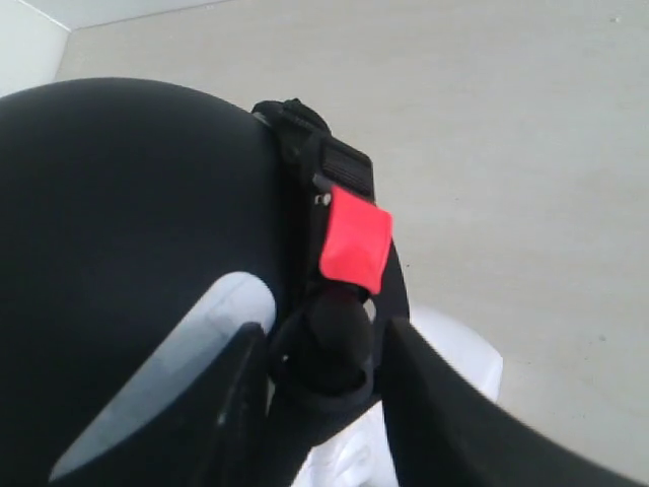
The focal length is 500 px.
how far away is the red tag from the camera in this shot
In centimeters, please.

The z-distance from the camera to the red tag is 13 centimetres.

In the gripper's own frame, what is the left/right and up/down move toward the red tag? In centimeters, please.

Depth aside, aligning with the red tag needs a move of 1 centimetre right and 2 centimetres up.

